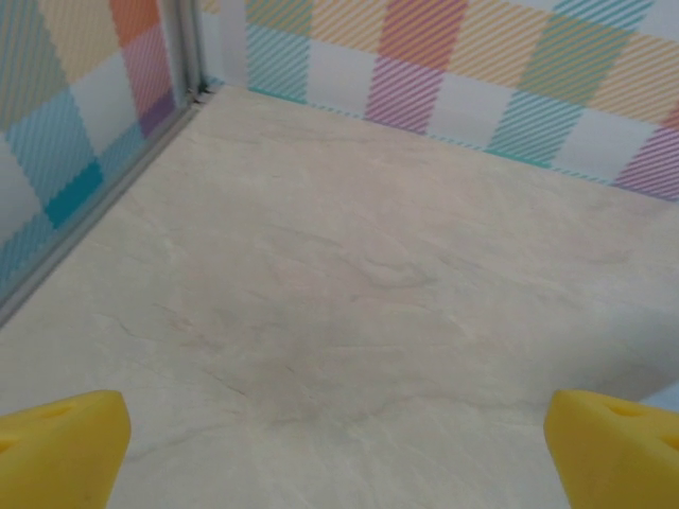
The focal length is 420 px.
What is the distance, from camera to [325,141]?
1.706 feet

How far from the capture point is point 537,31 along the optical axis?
45.4 centimetres

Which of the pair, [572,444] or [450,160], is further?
[450,160]

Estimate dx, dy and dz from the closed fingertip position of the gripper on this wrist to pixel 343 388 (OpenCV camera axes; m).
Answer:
(0.007, 0.068, 0.229)

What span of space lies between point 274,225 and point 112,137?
0.238m

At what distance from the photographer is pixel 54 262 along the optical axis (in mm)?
369

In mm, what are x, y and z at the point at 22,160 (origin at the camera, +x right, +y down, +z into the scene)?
(-282, -86, 374)

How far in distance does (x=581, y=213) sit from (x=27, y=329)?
0.573 metres

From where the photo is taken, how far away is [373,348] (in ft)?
1.138

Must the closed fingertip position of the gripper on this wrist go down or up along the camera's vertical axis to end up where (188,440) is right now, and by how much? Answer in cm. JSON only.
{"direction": "down", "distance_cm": 9.2}

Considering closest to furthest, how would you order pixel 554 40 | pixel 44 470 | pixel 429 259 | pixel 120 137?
pixel 44 470, pixel 429 259, pixel 554 40, pixel 120 137

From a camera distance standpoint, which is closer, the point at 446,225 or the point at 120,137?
the point at 446,225

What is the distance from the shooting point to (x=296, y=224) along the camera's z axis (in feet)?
1.396

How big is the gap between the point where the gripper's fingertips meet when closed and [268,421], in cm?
22.8

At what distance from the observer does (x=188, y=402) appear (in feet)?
0.986

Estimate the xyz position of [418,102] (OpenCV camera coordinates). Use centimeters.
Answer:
(11.2, -20.2, 54.6)

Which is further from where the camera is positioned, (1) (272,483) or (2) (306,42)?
(2) (306,42)

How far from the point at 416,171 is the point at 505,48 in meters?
0.170

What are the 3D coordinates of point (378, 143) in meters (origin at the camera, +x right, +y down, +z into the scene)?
(0.057, -0.143, 0.532)

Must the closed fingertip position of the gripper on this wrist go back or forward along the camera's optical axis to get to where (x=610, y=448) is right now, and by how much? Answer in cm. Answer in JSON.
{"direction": "back", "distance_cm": 1.9}

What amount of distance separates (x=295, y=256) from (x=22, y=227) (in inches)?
10.31

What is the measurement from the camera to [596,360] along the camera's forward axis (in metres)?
0.366

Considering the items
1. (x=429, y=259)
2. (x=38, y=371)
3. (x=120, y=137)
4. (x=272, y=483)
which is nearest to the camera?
(x=272, y=483)

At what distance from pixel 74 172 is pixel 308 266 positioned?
0.277 m

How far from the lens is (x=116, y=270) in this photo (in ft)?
1.191

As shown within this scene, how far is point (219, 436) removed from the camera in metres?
0.289

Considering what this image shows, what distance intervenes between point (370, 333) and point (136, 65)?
0.421 meters
